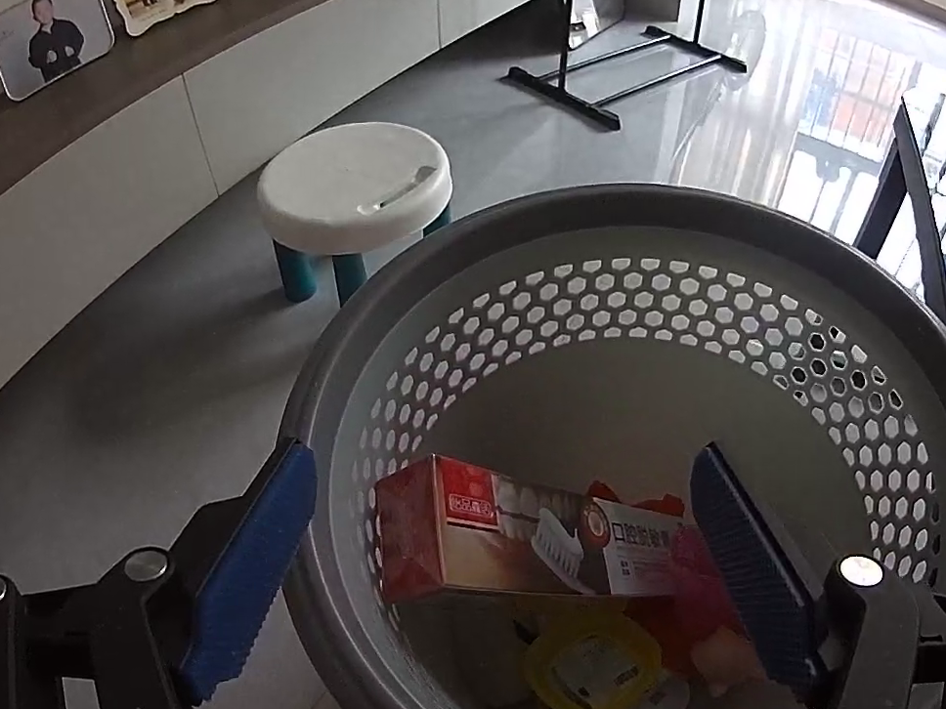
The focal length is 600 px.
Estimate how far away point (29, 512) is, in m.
0.569
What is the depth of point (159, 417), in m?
0.696
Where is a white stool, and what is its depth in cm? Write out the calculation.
Position in the image: (359, 191)
Opposite edges: (270, 236), (452, 180)
Size in pixels = sqrt((452 - 270)^2 + (236 - 180)^2) = 190 px
Physical size ≈ 23.6 cm
Depth = focal length * physical size / size in pixels = 600 * 23.6 / 190 = 74.5 cm
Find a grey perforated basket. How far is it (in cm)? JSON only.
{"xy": [600, 222], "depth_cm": 27.5}
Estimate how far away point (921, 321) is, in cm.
20.8
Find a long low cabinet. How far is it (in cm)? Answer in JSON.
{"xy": [113, 96], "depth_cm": 55.0}
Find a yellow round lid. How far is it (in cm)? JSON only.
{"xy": [585, 663], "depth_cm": 30.5}
